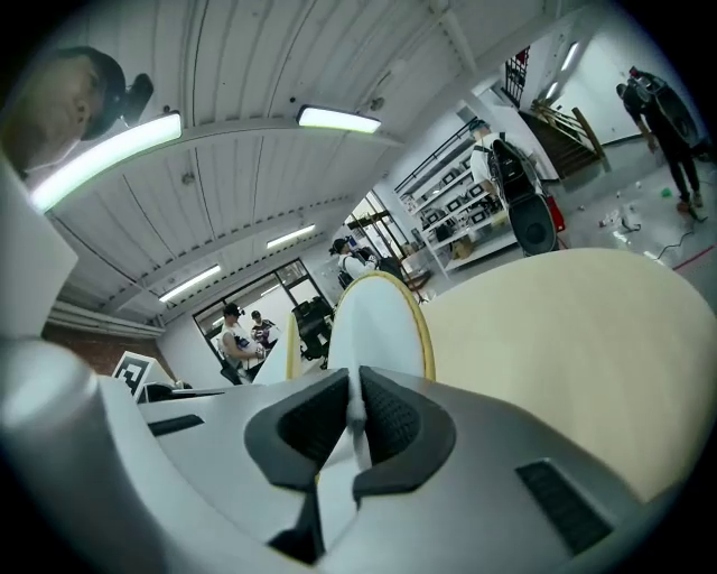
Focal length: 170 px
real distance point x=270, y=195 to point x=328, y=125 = 5.1 ft
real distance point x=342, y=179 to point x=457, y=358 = 12.8 ft
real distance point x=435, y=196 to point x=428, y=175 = 1.4 ft
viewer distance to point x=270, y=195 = 8.0 ft
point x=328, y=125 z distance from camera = 4.6 ft
